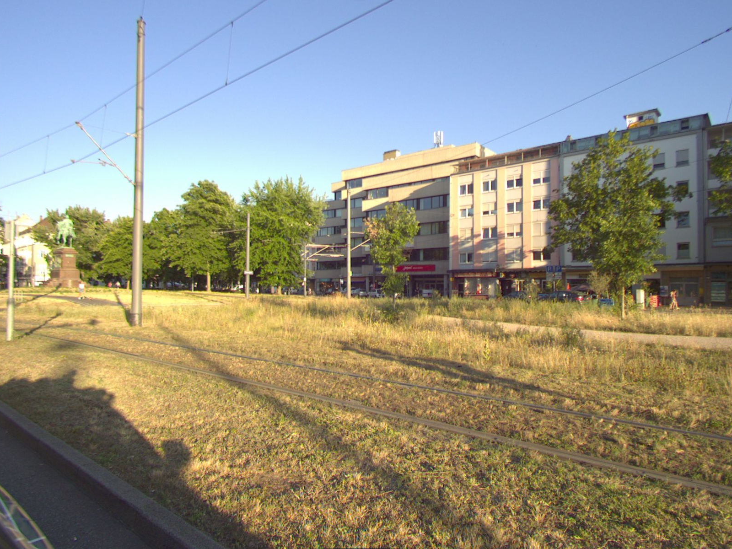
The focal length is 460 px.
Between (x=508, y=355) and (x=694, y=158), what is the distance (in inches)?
1813

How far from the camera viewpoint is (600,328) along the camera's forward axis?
16.3m

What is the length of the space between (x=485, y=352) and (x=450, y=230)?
5215 cm

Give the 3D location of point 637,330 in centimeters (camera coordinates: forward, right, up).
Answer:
(1523, 899, -179)

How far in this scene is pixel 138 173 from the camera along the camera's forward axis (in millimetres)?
17042

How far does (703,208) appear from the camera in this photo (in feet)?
142

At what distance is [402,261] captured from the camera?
1758 cm

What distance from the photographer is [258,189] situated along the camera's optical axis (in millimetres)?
63126

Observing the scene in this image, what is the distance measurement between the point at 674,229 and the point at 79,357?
168ft

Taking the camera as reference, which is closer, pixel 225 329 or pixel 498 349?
pixel 498 349

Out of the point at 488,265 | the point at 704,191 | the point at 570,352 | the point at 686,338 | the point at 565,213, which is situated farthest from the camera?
the point at 488,265

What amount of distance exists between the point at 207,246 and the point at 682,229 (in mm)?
56636

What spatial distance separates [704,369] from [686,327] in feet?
26.5

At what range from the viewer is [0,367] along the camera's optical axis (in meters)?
7.97

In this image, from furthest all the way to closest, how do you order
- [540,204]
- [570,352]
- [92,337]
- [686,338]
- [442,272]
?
[442,272], [540,204], [92,337], [686,338], [570,352]

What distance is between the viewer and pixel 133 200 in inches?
667

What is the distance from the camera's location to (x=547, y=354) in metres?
10.2

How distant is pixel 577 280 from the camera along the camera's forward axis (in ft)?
167

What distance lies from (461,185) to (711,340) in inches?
1977

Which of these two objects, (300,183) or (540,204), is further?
(300,183)

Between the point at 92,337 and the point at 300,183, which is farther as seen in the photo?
the point at 300,183

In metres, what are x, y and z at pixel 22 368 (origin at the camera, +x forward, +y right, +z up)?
(7.88, -5.98, -1.59)

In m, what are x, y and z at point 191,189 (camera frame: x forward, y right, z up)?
(67.03, -25.77, 12.25)
